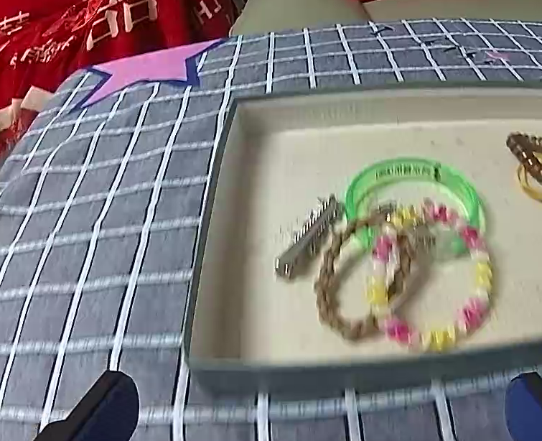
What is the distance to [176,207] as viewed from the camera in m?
0.294

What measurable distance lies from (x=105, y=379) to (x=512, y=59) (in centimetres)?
45.5

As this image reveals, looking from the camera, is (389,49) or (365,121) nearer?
(365,121)

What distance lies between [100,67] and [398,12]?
2.002 feet

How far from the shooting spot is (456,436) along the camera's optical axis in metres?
0.159

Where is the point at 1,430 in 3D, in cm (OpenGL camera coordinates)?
(-15.3, -11.1, -19.2)

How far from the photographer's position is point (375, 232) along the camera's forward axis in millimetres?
219

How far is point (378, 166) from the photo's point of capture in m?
0.262

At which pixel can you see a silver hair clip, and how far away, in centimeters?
(310, 238), 23.8 centimeters

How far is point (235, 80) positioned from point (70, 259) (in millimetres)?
233

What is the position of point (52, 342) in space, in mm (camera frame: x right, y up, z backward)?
(-130, -68, -229)

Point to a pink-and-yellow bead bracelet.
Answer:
(461, 317)

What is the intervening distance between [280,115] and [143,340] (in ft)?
0.624

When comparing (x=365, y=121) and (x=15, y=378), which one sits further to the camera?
(x=365, y=121)

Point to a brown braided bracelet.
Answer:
[339, 289]

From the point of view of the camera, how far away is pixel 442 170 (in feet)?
0.834

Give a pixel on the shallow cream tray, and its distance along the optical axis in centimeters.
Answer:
(245,332), 21.4 centimeters

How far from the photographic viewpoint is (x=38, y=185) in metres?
0.342

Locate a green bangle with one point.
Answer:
[414, 188]

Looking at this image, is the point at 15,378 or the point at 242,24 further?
the point at 242,24

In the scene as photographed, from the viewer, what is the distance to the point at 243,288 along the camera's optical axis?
23.3 centimetres

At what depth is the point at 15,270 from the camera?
278mm
